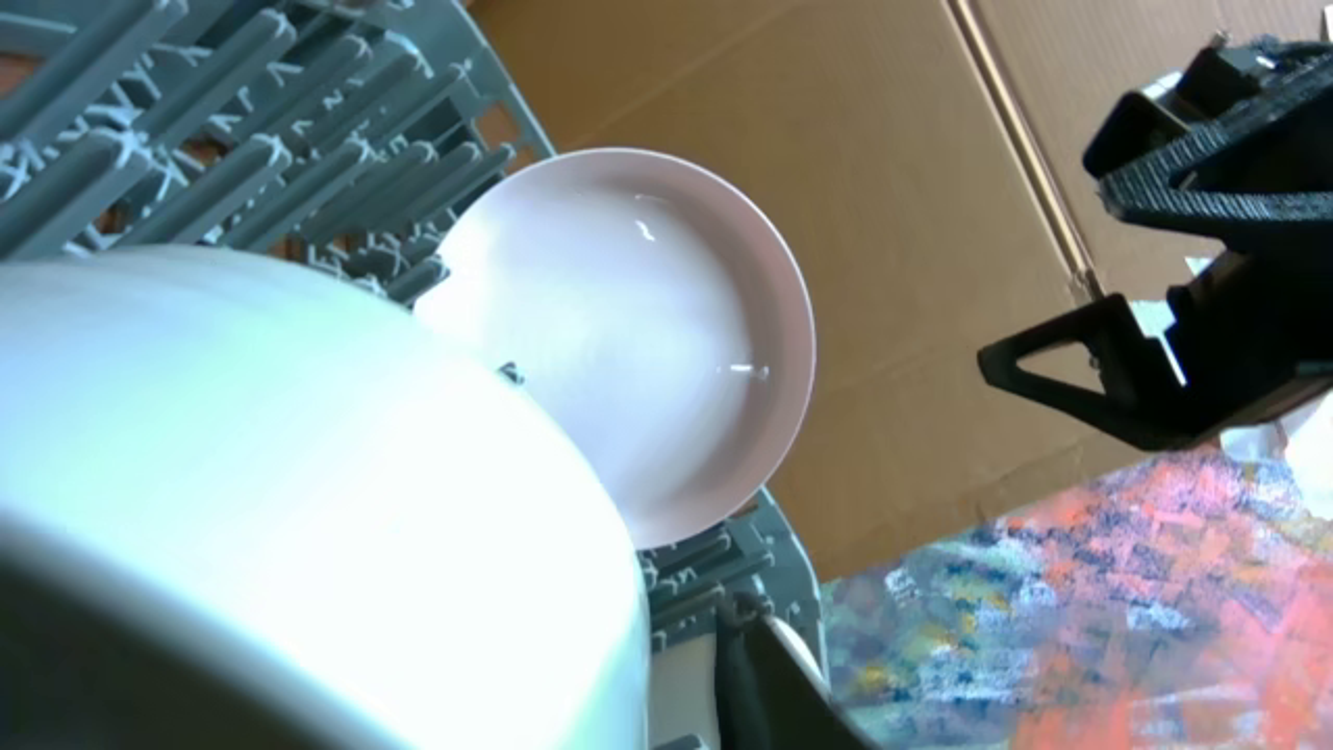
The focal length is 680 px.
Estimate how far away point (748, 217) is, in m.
0.312
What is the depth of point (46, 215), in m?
0.207
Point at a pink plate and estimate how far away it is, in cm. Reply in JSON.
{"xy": [627, 288], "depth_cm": 32.9}
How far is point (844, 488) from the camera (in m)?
0.810
